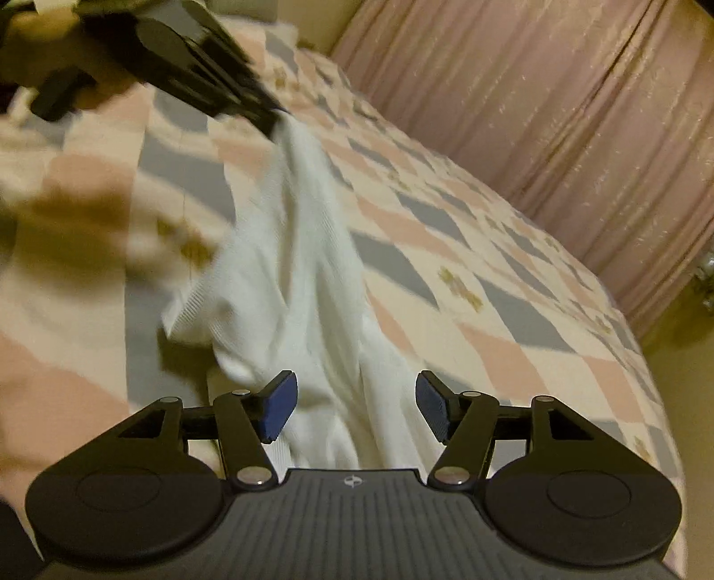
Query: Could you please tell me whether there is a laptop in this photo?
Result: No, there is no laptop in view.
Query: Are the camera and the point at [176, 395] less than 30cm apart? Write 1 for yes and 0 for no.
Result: 1
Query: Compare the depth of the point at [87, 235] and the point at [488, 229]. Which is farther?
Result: point at [488, 229]
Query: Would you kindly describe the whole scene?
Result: A black gripper at the bottom of the view faces a surface covered in a peach, cream and grey patterned fabric, like a bedspread. A second dark gripper reaches in from the upper left and lifts a whitish piece of cloth. Brownish curtains hang in the background.
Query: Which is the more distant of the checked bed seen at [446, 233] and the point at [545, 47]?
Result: point at [545, 47]
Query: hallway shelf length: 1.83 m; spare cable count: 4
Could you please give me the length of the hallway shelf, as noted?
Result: It is 1.83 m.
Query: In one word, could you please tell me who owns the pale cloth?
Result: Unknown
